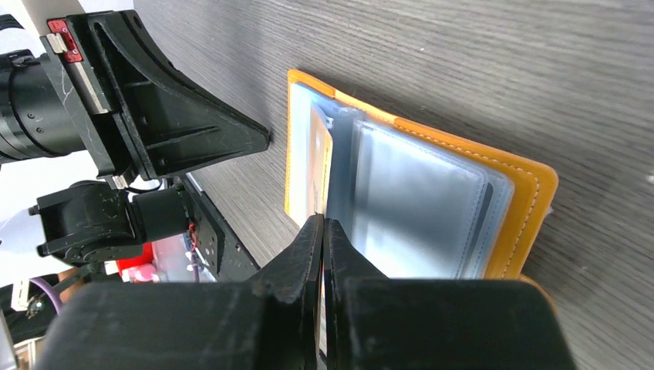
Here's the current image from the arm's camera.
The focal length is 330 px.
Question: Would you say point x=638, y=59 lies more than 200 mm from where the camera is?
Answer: no

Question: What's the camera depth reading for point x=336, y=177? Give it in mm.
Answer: 142

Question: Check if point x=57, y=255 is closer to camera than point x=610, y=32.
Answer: no

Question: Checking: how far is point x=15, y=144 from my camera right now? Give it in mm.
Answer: 197

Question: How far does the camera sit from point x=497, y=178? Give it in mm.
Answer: 97

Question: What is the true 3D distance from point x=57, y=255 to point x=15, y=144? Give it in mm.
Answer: 184

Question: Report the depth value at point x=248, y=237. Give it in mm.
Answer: 324

